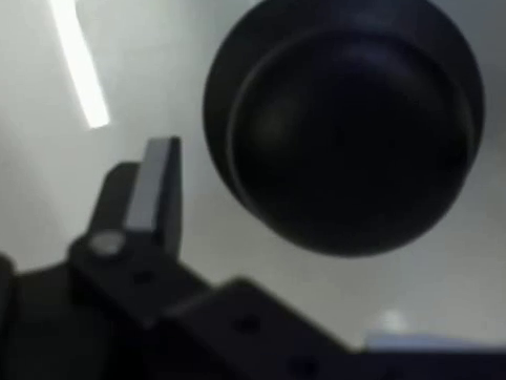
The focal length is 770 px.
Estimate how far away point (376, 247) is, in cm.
15.5
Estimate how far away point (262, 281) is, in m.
0.215
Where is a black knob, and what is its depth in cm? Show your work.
Pixel: (343, 81)
Edge pixels: (215, 61), (471, 164)
Span in pixels = √((471 - 215)² + (164 - 61)²) = 276 px
Real span ≈ 5.6 cm
Depth = focal length · real span / span in pixels = 770 · 5.6 / 276 = 15.6 cm
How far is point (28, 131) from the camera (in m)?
0.207
